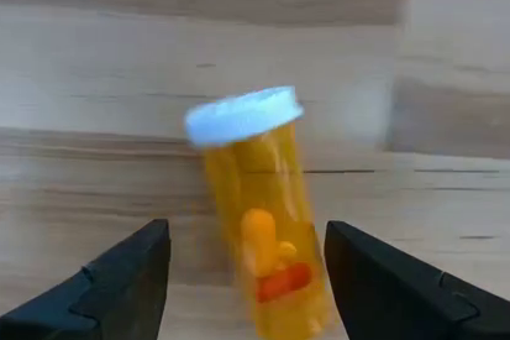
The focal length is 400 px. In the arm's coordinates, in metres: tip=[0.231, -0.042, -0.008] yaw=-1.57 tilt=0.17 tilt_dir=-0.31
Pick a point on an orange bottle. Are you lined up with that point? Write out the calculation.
Orange bottle: at (261, 216)
Going straight down, the gripper lands at: (255, 240)
Offset right in the image ~ 0.000 m
Offset up in the image ~ 0.009 m
Image right, in the arm's axes = (cos(yaw), sin(yaw)) = (cos(-1.57), sin(-1.57)) = (0.001, -1.000)
Image up, in the arm's axes = (-sin(yaw), cos(yaw)) = (1.000, 0.001)
Move = offset right * image right + offset up * image up = 0.000 * (0.001, -1.000) + 0.009 * (1.000, 0.001) = (0.009, 0.000) m
Goal = tip + move = (0.231, -0.042) + (0.009, 0.000) = (0.240, -0.042) m
Distance to move = sqrt(0.009**2 + 0.000**2) = 0.009 m
Lined up (within 0.02 m)? 0.009 < 0.02, so yes
